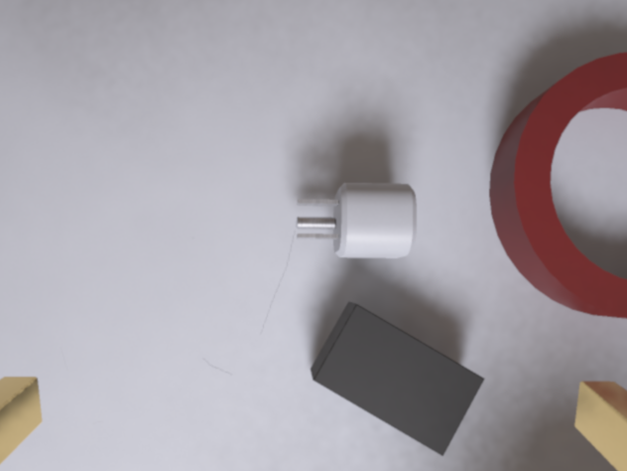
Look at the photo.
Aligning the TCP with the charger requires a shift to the right.
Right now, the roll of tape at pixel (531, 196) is 134 mm from the gripper tips.
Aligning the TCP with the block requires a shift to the right.
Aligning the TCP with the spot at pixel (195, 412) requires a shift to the left.
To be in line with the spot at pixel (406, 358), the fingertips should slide 36 mm right.
